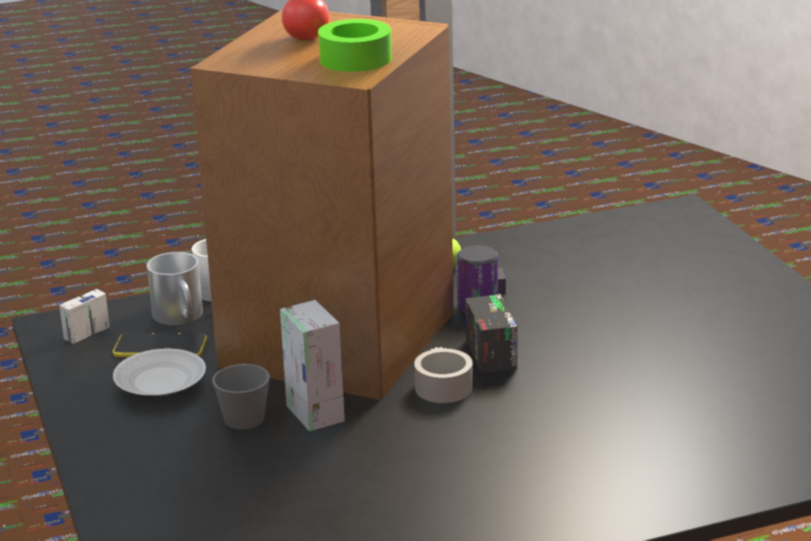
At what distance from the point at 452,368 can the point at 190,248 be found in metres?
2.23

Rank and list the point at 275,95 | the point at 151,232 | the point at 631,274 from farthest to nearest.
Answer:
1. the point at 151,232
2. the point at 631,274
3. the point at 275,95

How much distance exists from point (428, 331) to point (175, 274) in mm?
462

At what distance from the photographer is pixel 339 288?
8.746 ft

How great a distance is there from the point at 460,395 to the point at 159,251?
2.31 m

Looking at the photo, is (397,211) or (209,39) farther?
(209,39)

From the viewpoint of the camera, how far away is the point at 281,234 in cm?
266.5

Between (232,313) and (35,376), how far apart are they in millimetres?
364

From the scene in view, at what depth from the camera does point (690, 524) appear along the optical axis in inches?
94.17

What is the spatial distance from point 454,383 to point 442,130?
1.413 ft

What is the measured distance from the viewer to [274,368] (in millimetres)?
2789

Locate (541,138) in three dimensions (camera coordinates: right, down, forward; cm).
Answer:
(45.8, -44.4, 557.4)

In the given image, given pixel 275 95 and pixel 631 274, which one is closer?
pixel 275 95

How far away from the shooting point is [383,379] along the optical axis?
272.0cm

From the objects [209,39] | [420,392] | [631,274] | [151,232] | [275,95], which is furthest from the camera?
[209,39]

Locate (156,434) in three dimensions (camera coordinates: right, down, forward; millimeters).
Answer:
(-398, 261, 2653)

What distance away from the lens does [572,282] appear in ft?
10.13

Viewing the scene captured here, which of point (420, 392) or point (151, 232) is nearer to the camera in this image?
point (420, 392)

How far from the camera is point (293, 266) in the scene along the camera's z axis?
268.3cm

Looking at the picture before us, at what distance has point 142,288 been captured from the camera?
4656 millimetres

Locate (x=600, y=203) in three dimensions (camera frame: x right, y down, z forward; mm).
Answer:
(597, -206, 5087)

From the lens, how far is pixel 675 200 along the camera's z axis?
11.172ft

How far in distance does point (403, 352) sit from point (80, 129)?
3243 millimetres
